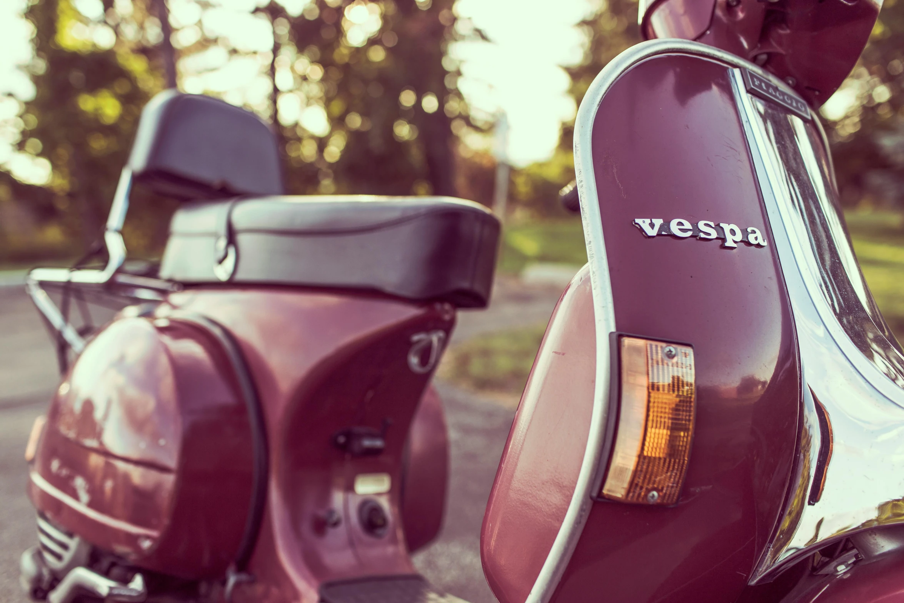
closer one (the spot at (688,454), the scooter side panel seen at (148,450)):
the spot at (688,454)
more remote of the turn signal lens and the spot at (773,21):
the spot at (773,21)
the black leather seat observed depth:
49.0 inches
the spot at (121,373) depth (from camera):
49.1 inches
